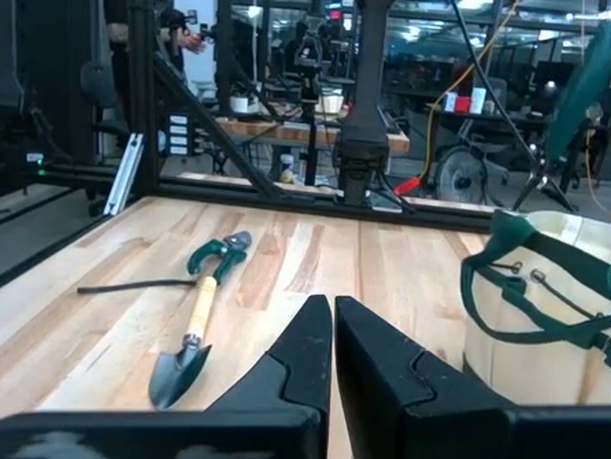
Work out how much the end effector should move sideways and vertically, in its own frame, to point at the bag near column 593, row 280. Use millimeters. 161 millimeters to the right and 53 millimeters down.
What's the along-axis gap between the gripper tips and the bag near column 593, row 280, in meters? 0.137 meters.
